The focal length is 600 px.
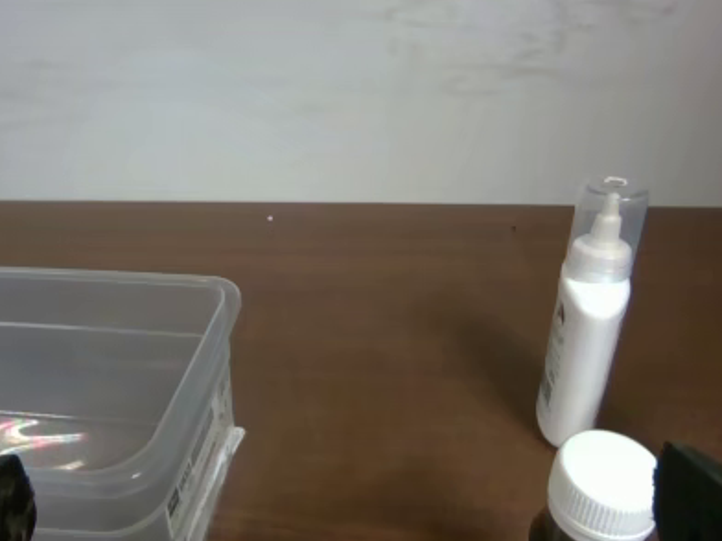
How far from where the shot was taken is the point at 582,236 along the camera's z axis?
0.296m

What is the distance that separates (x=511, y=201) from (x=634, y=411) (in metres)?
0.313

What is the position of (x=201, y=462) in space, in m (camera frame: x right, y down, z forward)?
(-0.071, 0.085, 0.260)

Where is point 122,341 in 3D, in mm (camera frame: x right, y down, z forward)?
(-128, 38, 312)

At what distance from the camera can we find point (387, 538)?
280 mm

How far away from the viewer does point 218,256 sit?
0.525 metres

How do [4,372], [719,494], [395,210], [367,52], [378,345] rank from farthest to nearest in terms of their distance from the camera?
[395,210], [367,52], [378,345], [4,372], [719,494]

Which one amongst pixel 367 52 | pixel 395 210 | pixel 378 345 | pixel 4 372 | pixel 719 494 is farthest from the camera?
pixel 395 210

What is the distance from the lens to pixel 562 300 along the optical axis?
30.3cm

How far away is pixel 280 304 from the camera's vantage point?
0.456 m

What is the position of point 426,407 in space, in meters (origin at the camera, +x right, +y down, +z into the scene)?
(0.038, 0.081, 0.356)

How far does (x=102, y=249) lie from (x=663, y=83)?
1.784 ft

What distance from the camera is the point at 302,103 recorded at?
23.17 inches

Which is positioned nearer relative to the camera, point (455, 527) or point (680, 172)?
point (455, 527)

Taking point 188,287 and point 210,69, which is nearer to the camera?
point 188,287

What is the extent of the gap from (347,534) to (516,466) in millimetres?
98

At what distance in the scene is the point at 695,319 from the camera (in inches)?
17.44

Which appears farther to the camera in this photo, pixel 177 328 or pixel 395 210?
pixel 395 210

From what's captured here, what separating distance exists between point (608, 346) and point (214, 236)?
0.372 meters

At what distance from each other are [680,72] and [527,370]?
14.10 inches

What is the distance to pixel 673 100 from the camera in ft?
1.901

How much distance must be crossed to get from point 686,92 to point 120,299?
21.24 inches

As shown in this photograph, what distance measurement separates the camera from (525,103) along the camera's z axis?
58.4cm
